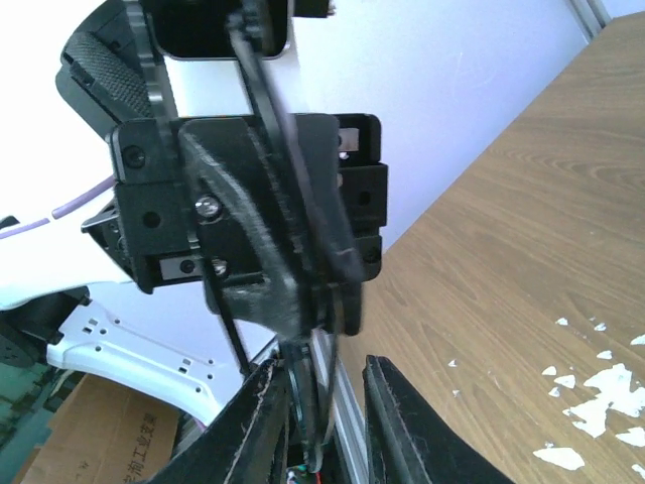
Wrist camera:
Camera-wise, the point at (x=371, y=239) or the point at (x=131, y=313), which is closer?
The point at (x=371, y=239).
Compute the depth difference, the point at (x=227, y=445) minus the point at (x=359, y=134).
About -10.9 cm.
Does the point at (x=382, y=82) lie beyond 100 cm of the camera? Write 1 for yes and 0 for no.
0
